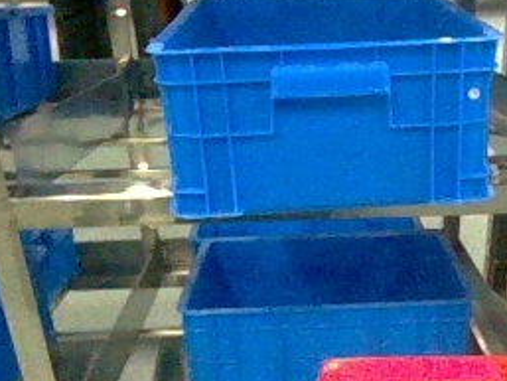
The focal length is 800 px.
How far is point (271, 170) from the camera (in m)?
0.750
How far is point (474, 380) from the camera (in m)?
0.084
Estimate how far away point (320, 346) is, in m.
1.133
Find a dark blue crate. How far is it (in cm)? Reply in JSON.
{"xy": [397, 314], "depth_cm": 112.2}
